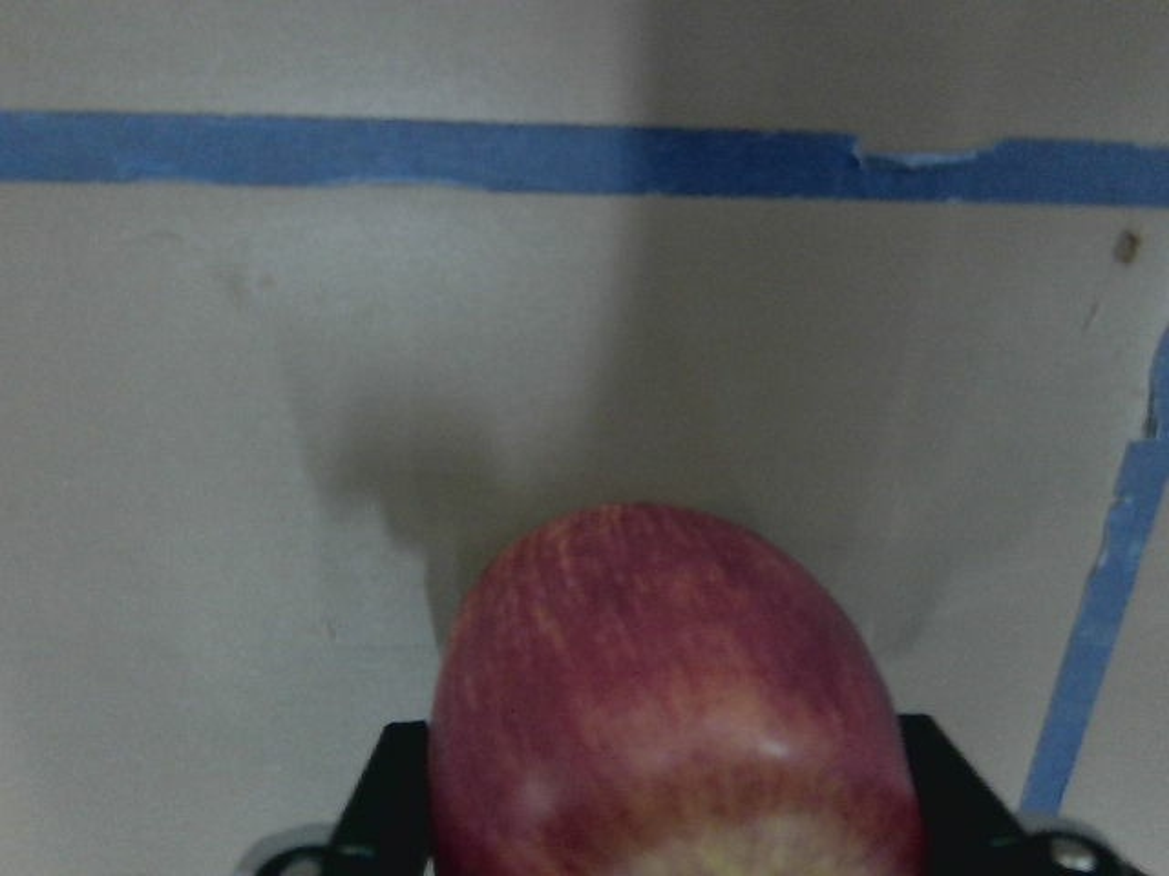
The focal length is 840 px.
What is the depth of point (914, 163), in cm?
13.8
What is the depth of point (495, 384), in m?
0.15
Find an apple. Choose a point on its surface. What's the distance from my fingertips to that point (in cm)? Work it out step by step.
Where the fingertips would meet: at (654, 744), depth: about 16.0 cm
Apple: at (667, 694), depth: about 11.8 cm
Forward = object depth - fingertip depth = 11.8 - 16.0 = -4.2 cm
Right of the fingertips: about -0.1 cm
Down from the fingertips: about -2.3 cm
Straight-line distance = sqrt(forward^2 + right^2 + down^2) = sqrt((-4.2)^2 + (-0.1)^2 + (-2.3)^2) = 4.8 cm
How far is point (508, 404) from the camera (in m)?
0.15
